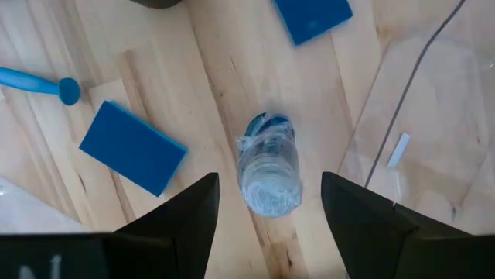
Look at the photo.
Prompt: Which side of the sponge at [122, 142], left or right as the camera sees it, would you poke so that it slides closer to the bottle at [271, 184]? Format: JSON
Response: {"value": "left"}

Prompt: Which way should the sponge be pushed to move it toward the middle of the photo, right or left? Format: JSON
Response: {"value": "right"}

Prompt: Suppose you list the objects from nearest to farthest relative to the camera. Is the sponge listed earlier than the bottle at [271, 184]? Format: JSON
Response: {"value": "no"}

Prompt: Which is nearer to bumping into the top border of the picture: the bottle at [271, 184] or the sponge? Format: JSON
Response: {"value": "the sponge"}

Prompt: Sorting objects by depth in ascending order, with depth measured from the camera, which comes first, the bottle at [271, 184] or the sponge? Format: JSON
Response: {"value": "the bottle"}

